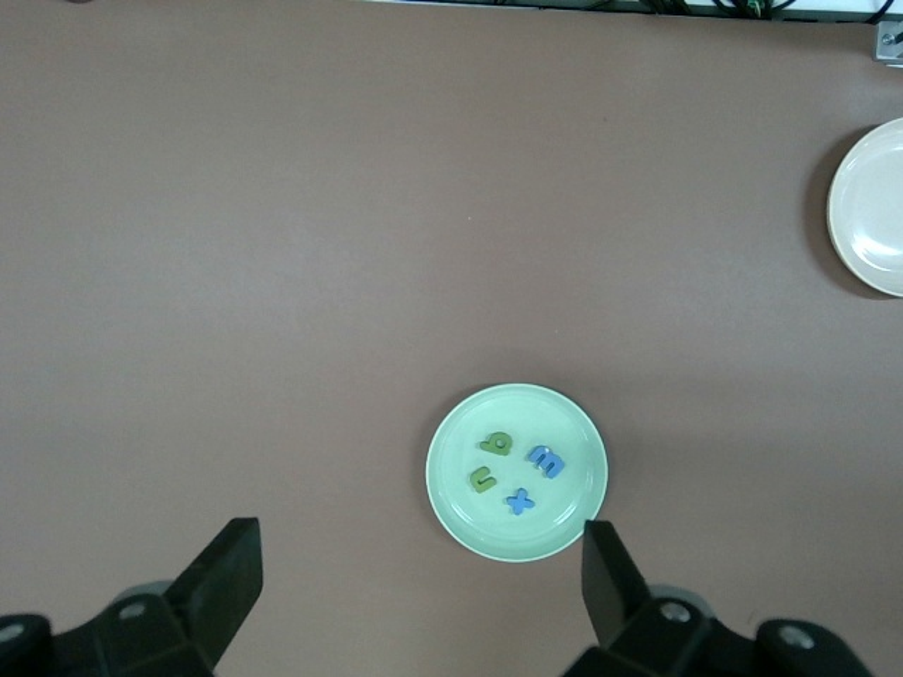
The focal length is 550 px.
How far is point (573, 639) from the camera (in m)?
0.638
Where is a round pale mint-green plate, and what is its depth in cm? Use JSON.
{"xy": [534, 415], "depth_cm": 62.1}
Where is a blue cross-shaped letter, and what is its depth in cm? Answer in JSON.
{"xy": [518, 501], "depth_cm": 62.0}
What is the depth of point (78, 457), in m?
0.623
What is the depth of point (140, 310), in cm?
61.8
